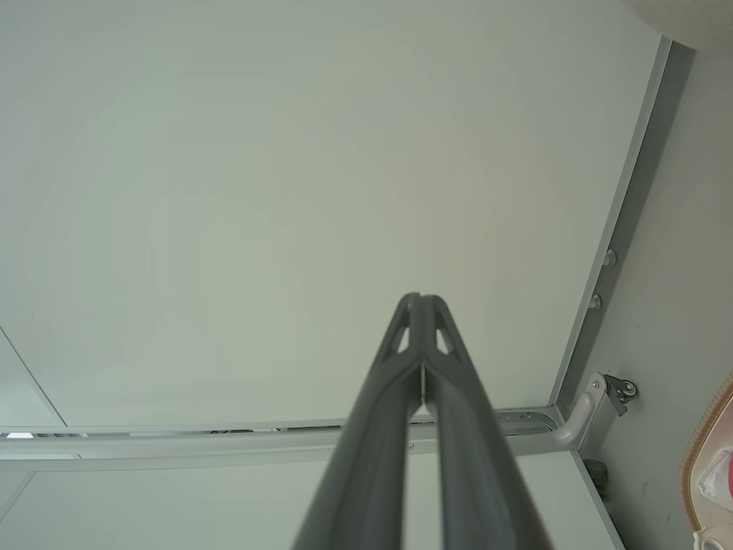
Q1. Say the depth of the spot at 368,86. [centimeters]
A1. 55.3

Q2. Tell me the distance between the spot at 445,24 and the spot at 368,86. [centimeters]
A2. 13.6

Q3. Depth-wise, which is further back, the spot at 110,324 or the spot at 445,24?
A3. spot at 110,324

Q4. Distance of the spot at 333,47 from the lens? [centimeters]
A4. 52.8

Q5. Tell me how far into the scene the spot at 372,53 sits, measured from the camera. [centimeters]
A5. 53.1

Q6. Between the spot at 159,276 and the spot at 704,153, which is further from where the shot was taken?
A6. spot at 159,276

